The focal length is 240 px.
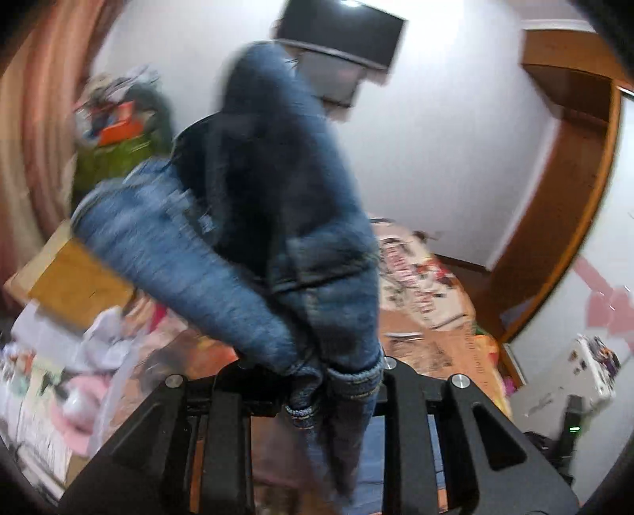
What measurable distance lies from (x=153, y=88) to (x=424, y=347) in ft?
6.04

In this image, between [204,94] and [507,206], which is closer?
[204,94]

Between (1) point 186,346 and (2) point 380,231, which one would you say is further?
(2) point 380,231

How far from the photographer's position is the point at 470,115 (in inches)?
52.27

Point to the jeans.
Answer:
(277, 221)

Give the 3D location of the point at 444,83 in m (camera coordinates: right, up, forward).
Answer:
(0.869, 1.189, 1.201)

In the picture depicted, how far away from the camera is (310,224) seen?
0.05 meters

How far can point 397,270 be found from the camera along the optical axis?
69.9cm

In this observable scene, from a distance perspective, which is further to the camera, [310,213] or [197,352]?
[197,352]

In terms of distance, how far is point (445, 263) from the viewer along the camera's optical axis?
6.794ft

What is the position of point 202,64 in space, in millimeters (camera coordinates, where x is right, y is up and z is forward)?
(-735, 1210, 1046)

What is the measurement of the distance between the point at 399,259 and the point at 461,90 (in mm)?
1505

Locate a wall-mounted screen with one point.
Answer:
(344, 35)

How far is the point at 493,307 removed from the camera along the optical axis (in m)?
1.70

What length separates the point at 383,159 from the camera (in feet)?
5.04

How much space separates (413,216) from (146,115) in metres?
2.04

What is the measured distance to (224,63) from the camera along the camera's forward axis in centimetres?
107.6

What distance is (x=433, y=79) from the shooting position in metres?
1.19

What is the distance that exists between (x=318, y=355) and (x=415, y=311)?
58.1cm
